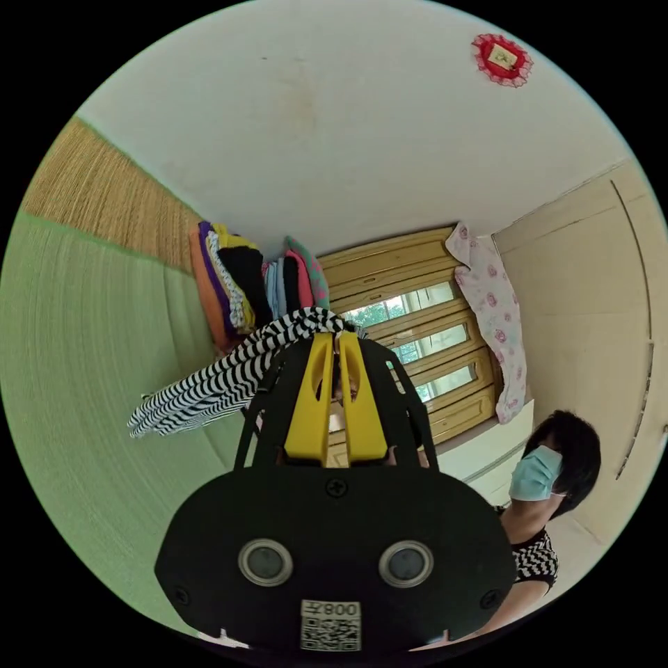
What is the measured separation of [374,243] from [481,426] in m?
2.297

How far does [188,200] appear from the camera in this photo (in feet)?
1.981

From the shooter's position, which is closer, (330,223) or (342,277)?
(330,223)

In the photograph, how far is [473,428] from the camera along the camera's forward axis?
1781 millimetres

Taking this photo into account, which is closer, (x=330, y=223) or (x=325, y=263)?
(x=330, y=223)

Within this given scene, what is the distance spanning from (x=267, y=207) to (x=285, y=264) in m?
0.408

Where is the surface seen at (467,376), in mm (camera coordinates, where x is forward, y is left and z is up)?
(1777, -1391, -397)

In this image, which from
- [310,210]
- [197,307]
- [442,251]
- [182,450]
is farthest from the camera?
[442,251]

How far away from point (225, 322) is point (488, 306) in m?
2.311

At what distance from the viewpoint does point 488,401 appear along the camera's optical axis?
1736mm

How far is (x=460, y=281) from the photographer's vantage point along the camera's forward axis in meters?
1.720

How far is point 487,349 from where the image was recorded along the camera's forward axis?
1.743m

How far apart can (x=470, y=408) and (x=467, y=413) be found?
0.060 meters

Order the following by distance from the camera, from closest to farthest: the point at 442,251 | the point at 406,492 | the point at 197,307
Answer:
the point at 406,492 < the point at 197,307 < the point at 442,251

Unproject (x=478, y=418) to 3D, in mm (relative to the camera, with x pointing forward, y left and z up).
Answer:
(1745, -1590, -887)

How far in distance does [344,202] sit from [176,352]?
3.913 feet

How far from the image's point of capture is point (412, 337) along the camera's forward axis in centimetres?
175.1

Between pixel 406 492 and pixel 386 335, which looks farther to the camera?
pixel 386 335

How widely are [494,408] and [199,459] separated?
2.615 m

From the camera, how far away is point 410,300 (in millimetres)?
1733

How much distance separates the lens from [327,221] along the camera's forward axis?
1.227 meters

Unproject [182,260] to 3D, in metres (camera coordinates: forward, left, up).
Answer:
(0.586, 0.596, 0.304)

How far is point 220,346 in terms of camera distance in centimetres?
67.7
